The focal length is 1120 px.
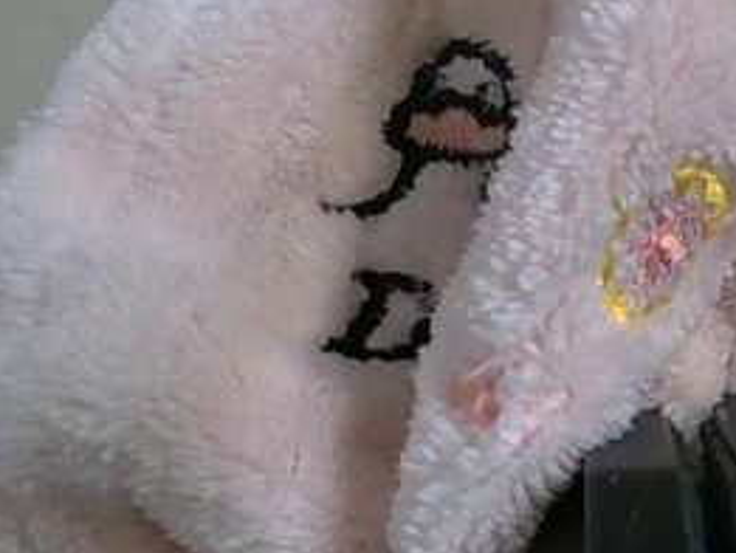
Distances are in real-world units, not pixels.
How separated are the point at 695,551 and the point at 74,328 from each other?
0.065 m

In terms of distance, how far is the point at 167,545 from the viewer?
0.102m

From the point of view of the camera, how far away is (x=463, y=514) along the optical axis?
8.1 centimetres

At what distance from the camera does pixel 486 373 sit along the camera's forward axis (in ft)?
0.279

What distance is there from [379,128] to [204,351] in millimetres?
31

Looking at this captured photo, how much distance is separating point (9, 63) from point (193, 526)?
6.7 centimetres

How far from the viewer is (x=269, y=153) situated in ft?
0.401

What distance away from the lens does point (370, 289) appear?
0.112 meters

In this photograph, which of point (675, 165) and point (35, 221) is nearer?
point (675, 165)

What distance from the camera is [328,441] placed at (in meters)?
0.101

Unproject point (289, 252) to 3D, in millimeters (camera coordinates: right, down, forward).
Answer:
(-7, -2, 116)

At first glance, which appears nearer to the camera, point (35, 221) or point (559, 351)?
point (559, 351)

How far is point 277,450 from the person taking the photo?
10.0 cm

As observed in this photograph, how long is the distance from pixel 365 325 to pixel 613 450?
0.036 metres

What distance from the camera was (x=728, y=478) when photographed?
7.3cm

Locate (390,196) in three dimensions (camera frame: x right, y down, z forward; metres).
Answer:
(0.003, -0.008, 0.116)

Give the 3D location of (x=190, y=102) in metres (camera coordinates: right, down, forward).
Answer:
(-0.019, -0.019, 0.127)

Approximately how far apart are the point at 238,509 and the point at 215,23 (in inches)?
2.31

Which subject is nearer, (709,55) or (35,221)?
(709,55)

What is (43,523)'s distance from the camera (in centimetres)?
10.4
